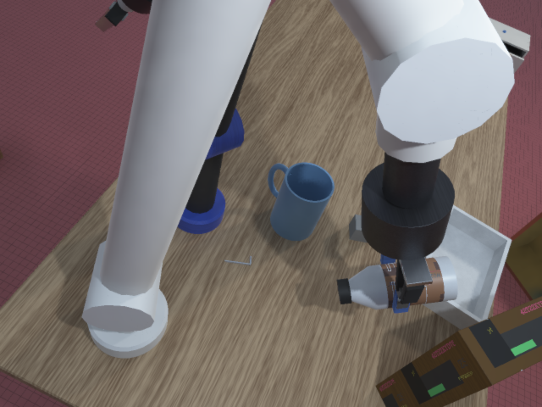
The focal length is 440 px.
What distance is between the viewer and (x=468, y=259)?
786 millimetres

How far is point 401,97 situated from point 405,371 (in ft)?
1.339

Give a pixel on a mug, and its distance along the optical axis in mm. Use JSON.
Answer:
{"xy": [295, 209], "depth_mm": 671}

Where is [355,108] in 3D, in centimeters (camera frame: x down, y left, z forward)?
(-21.4, -18.9, 98.2)

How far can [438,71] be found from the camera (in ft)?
0.794

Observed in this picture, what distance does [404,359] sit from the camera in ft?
2.134

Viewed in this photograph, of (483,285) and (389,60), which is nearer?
(389,60)

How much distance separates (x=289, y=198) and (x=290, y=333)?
0.198 meters

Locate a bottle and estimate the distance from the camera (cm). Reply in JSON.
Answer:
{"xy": [382, 283], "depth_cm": 50.2}

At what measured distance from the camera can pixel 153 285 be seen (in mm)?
498

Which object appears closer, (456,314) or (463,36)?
(463,36)

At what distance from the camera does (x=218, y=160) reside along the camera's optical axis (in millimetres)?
602

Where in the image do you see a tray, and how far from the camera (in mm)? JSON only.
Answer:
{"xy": [472, 268], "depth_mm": 776}

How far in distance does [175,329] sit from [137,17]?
7.552 feet

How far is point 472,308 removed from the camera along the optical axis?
72.6 centimetres

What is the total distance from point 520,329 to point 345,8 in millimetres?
402

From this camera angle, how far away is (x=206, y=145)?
0.996 feet

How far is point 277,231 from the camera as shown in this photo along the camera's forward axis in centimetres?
73.2

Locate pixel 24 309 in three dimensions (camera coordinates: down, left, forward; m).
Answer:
(0.140, 0.326, 0.581)

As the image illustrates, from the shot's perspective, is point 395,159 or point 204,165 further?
point 204,165
